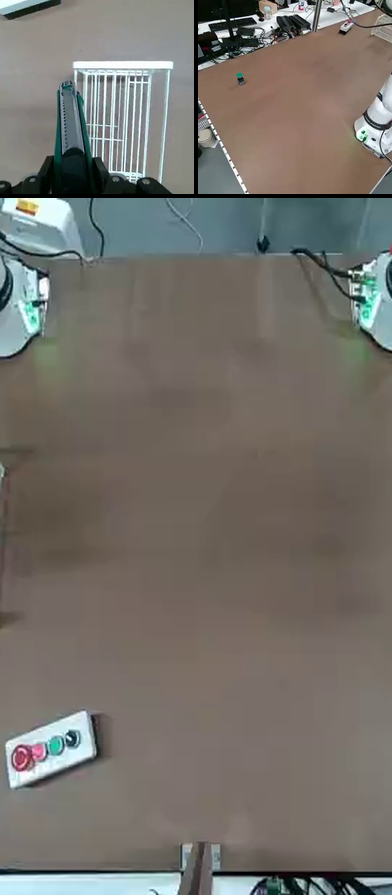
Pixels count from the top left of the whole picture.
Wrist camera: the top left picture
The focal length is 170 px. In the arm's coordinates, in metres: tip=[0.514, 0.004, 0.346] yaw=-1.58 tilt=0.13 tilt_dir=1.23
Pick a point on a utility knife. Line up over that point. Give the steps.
Utility knife: pixel (69, 118)
Going straight down, the gripper lands at: (75, 162)
Offset right in the image ≈ -0.005 m
Offset up in the image ≈ 0.042 m
Image right, in the arm's axes = (cos(yaw), sin(yaw)) = (cos(-1.58), sin(-1.58)) = (-0.009, -1.000)
Image up, in the arm's axes = (-sin(yaw), cos(yaw)) = (1.000, -0.009)
Move = offset right × image right + offset up × image up = -0.005 × (-0.009, -1.000) + 0.042 × (1.000, -0.009) = (0.042, 0.005) m
New position = tip + move = (0.514, 0.004) + (0.042, 0.005) = (0.556, 0.009) m
Distance to move = √(0.042² + 0.005²) = 0.042 m
Lined up already (within 0.02 m)? 0.042 ≥ 0.02, so no
